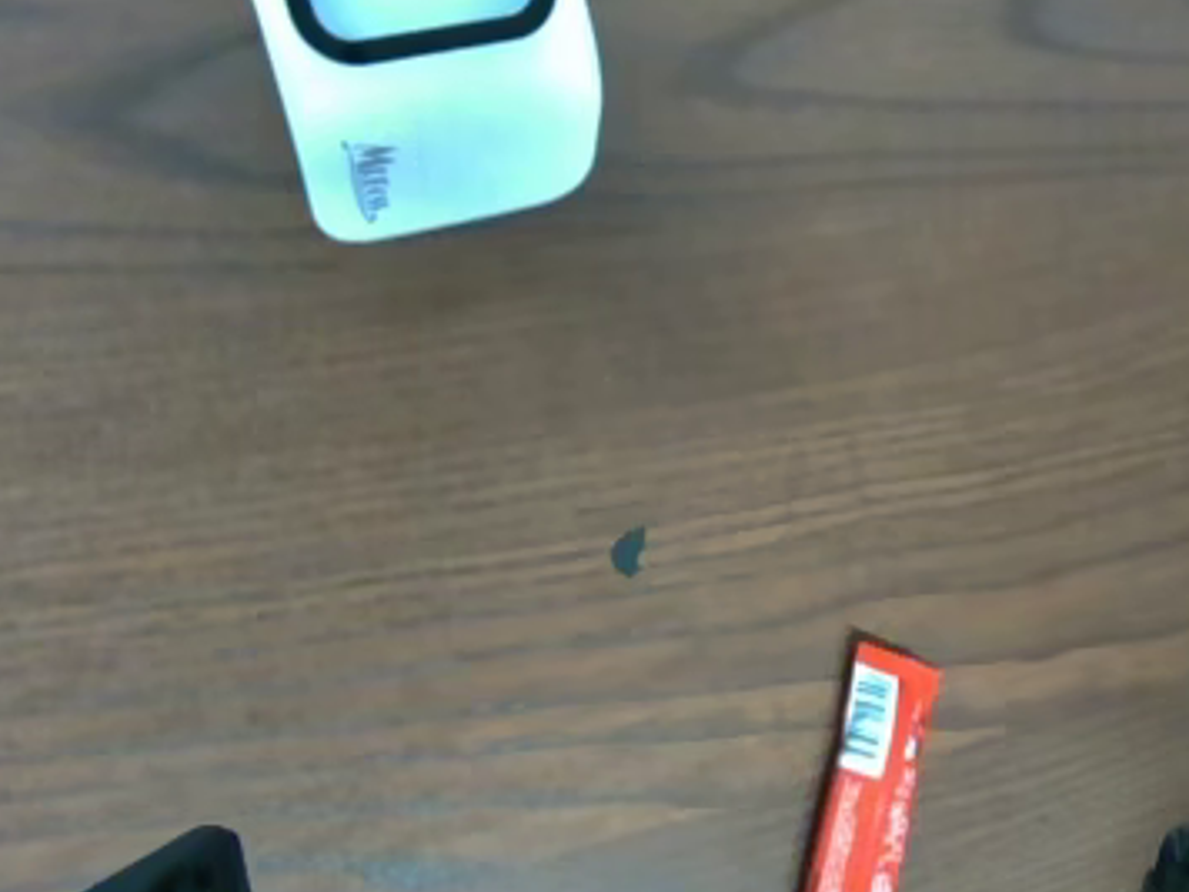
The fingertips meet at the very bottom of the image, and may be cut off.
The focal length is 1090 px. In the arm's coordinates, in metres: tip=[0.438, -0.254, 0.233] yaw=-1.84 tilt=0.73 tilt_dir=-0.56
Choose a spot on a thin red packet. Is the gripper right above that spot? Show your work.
Thin red packet: at (860, 850)
Spot straight below the gripper: (481, 802)
Error right in the picture ≈ 0.114 m
Error up in the picture ≈ -0.013 m
Picture right, in the arm's axes = (cos(yaw), sin(yaw)) = (cos(-1.84), sin(-1.84)) = (-0.266, -0.964)
Picture up, in the arm's axes = (-sin(yaw), cos(yaw)) = (0.964, -0.266)
Move = error right · picture right + error up · picture up = 0.114 · (-0.266, -0.964) + (-0.013) · (0.964, -0.266) = (-0.043, -0.106) m
New position = tip + move = (0.438, -0.254) + (-0.043, -0.106) = (0.395, -0.360) m
Distance to move = √((-0.043)² + (-0.106)²) = 0.114 m
Lined up (within 0.02 m)? 0.114 ≥ 0.02, so no
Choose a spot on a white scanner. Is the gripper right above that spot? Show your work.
White scanner: at (422, 1)
Spot straight below the gripper: (481, 802)
Error right in the picture ≈ -0.034 m
Error up in the picture ≈ 0.210 m
Picture right, in the arm's axes = (cos(yaw), sin(yaw)) = (cos(-1.84), sin(-1.84)) = (-0.266, -0.964)
Picture up, in the arm's axes = (-sin(yaw), cos(yaw)) = (0.964, -0.266)
Move = error right · picture right + error up · picture up = -0.034 · (-0.266, -0.964) + 0.210 · (0.964, -0.266) = (0.211, -0.023) m
New position = tip + move = (0.438, -0.254) + (0.211, -0.023) = (0.649, -0.277) m
Distance to move = √(0.211² + (-0.023)²) = 0.212 m
Lined up (within 0.02 m)? 0.212 ≥ 0.02, so no
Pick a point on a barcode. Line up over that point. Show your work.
Barcode: at (873, 686)
Spot straight below the gripper: (481, 802)
Error right in the picture ≈ 0.119 m
Error up in the picture ≈ 0.037 m
Picture right, in the arm's axes = (cos(yaw), sin(yaw)) = (cos(-1.84), sin(-1.84)) = (-0.266, -0.964)
Picture up, in the arm's axes = (-sin(yaw), cos(yaw)) = (0.964, -0.266)
Move = error right · picture right + error up · picture up = 0.119 · (-0.266, -0.964) + 0.037 · (0.964, -0.266) = (0.004, -0.125) m
New position = tip + move = (0.438, -0.254) + (0.004, -0.125) = (0.442, -0.379) m
Distance to move = √(0.004² + (-0.125)²) = 0.125 m
Lined up before the move (within 0.02 m)? 0.125 ≥ 0.02, so no
